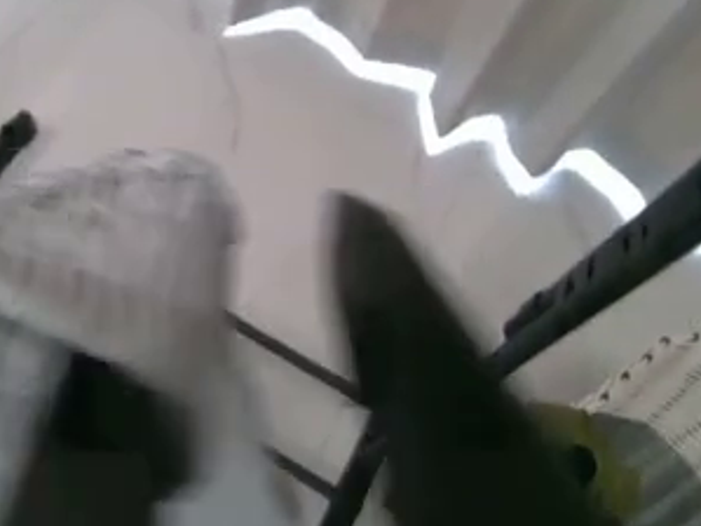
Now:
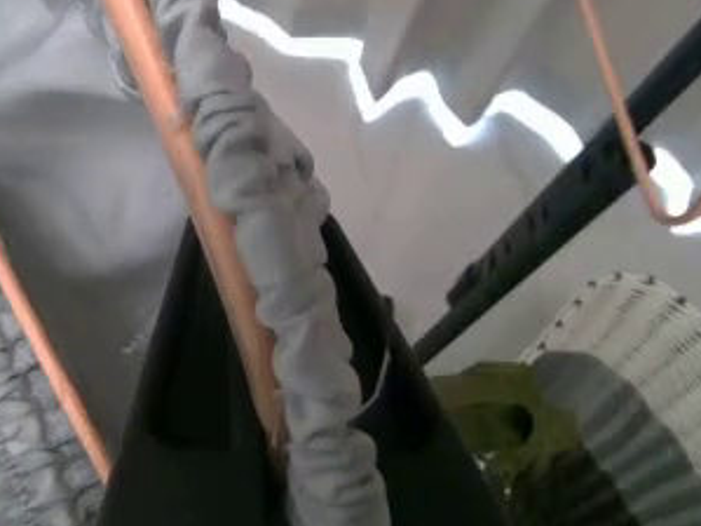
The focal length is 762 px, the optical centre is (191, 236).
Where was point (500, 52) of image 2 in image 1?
[576, 109]
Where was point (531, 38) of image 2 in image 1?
[609, 100]
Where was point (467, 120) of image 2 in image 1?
[534, 172]
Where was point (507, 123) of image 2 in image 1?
[574, 180]
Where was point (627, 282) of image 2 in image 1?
out of view
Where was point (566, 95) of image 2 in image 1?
[637, 160]
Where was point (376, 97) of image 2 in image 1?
[441, 133]
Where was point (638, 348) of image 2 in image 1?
out of view
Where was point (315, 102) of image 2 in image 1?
[377, 129]
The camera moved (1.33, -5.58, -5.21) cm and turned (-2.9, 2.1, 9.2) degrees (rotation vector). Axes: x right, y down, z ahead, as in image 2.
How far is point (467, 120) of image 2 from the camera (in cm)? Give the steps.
Match in image 1: (534, 172)
Lens distortion: small
Without the rotation = (534, 172) rotated by (2.9, -2.1, -9.2) degrees = (486, 83)
Shift in y = 83 - 120 = -37 px
Pixels from centre = 83 - 236 = -153 px
Depth = (focal length × move down - pixels from centre × move ahead) / shift = (762 × (-5.58) - (-153) × (-5.21)) / (-37) = (-4251.96 - 797.13) / (-37) = -5049.09 / (-37) = 136.5 cm
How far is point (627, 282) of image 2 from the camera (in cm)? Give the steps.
Match in image 1: out of view, so can't triangulate
Estimated depth ≈ 76.3 cm
